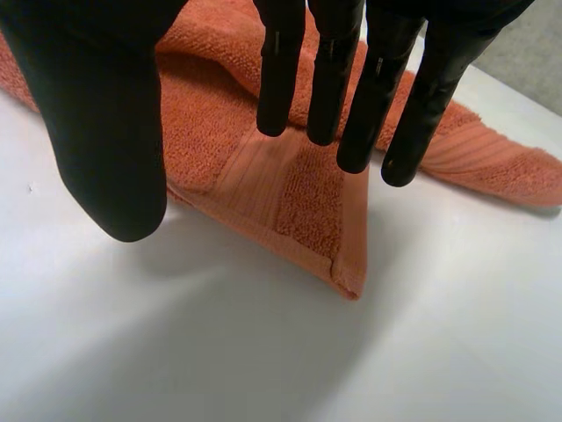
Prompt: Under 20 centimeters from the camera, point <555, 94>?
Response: nope

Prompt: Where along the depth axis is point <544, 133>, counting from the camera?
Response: 45.8 centimeters

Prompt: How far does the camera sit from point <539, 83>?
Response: 51.5 centimeters

